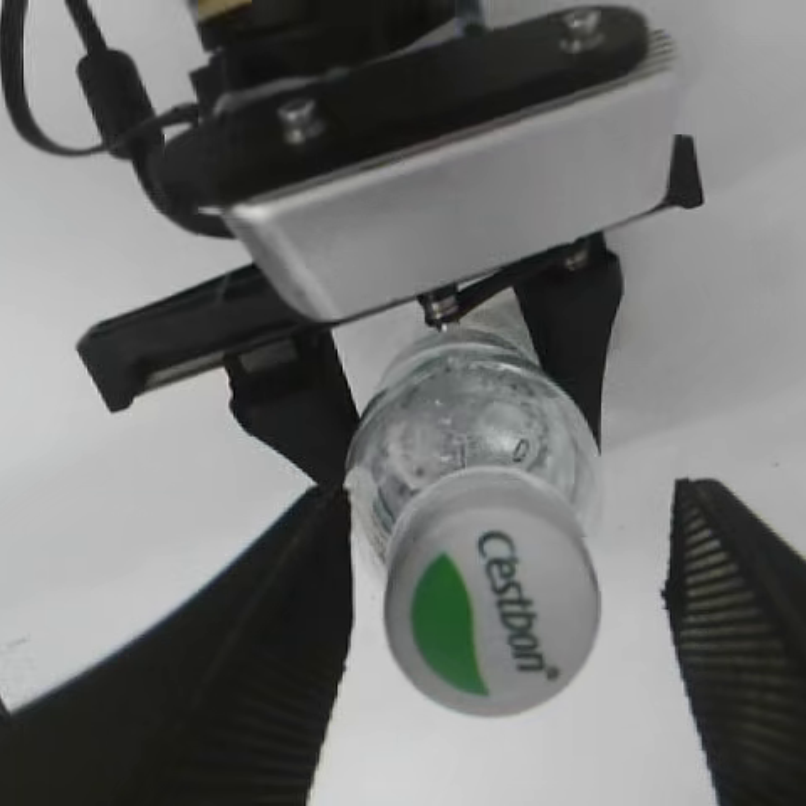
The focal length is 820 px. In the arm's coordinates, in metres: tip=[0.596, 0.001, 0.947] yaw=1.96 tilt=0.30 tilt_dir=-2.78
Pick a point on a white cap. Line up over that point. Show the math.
White cap: at (491, 613)
Where the gripper would land: (516, 545)
Offset right in the picture ≈ -0.004 m
Offset up in the picture ≈ -0.006 m
Picture right, in the arm's axes = (cos(yaw), sin(yaw)) = (cos(1.96), sin(1.96)) = (-0.379, 0.925)
Picture up, in the arm's axes = (-sin(yaw), cos(yaw)) = (-0.925, -0.379)
Move = offset right × picture right + offset up × picture up = -0.004 × (-0.379, 0.925) + (-0.006) × (-0.925, -0.379) = (0.007, -0.001) m
New position = tip + move = (0.596, 0.001) + (0.007, -0.001) = (0.603, 0.000) m
Distance to move = √(0.007² + (-0.001)²) = 0.007 m
Lined up to begin with (within 0.02 m)? 0.007 < 0.02, so yes
